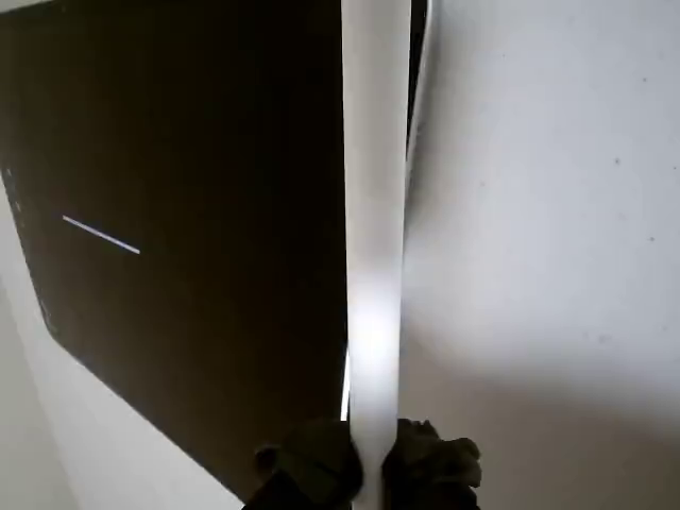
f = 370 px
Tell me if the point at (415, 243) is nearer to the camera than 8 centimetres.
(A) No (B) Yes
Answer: A
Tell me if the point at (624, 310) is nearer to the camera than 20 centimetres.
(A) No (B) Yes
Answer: B
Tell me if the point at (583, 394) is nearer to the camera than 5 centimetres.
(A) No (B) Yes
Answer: A
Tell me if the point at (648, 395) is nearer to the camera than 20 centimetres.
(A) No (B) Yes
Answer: B
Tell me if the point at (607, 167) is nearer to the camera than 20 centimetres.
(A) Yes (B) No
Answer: A
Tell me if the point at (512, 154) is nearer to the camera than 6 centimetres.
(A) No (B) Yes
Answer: A
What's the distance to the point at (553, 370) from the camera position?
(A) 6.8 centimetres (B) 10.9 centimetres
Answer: B
